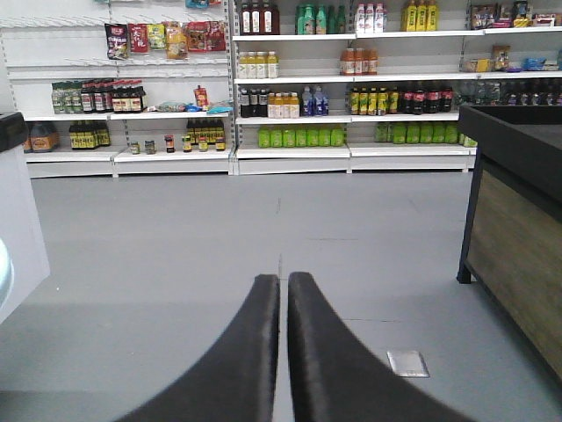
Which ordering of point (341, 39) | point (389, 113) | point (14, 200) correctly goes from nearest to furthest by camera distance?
point (14, 200) < point (341, 39) < point (389, 113)

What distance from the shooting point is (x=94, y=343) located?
5.129 feet

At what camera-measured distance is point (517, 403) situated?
49.87 inches

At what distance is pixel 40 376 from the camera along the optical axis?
4.645 ft

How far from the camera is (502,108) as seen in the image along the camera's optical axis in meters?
1.596

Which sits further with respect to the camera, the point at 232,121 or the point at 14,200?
the point at 232,121

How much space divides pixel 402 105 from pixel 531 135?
2257 mm

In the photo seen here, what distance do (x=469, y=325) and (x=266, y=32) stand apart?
2.368 meters

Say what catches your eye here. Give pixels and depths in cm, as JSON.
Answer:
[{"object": "counter", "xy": [518, 229], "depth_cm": 139.9}]

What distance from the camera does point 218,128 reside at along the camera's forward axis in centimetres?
349.8

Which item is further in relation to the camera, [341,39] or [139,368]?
[341,39]

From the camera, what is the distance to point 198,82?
3.504 metres

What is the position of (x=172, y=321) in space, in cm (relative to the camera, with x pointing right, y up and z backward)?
(-40.9, -47.1, -166.9)

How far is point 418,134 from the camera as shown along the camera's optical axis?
3448 millimetres

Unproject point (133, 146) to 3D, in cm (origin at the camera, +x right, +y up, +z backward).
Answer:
(-113.9, 40.4, -341.0)

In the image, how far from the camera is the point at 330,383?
0.224ft

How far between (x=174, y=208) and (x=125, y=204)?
0.350 meters

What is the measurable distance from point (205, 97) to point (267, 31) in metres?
0.752
